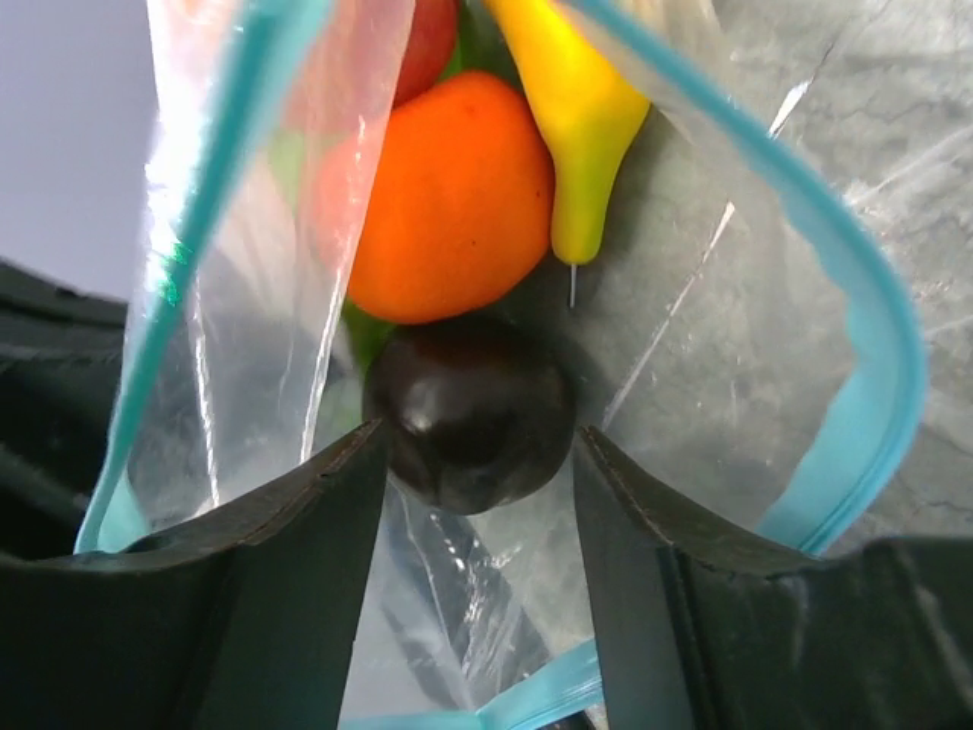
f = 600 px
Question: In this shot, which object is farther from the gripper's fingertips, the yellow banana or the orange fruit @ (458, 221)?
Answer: The yellow banana.

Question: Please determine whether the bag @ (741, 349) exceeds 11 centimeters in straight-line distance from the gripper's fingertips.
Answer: No.

